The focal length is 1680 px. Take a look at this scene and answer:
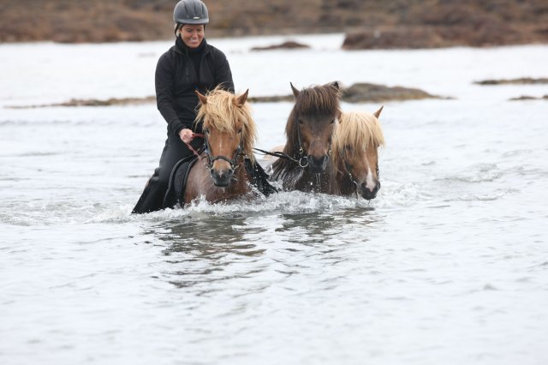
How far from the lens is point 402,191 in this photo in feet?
78.2

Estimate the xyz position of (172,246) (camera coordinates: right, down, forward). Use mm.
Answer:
(-1035, 651, 17094)

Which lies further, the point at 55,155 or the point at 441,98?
the point at 441,98

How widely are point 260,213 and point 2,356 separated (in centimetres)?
901

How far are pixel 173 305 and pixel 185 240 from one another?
179 inches

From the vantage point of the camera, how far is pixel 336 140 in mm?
18641

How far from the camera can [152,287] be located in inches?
554

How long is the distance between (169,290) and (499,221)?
6189 millimetres

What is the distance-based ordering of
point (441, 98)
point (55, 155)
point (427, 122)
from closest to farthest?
1. point (55, 155)
2. point (427, 122)
3. point (441, 98)

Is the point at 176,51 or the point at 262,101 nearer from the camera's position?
the point at 176,51

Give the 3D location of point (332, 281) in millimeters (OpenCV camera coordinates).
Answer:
(496, 837, 14180)

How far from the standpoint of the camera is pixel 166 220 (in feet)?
64.0

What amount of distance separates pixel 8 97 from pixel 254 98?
1592 cm

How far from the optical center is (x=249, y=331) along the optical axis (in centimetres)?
1186

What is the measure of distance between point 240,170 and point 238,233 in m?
0.70

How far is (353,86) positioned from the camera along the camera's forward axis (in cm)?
5666

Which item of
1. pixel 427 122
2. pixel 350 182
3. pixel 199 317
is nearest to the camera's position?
pixel 199 317

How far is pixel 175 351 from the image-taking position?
36.4ft

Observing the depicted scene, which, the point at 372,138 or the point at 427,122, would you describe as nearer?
the point at 372,138

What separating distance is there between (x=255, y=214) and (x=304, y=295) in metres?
6.47

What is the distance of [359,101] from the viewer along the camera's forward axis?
53.9 metres

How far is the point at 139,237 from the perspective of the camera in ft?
59.6

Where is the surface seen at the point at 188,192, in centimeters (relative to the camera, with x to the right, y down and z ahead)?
(-97, 11, 1900)
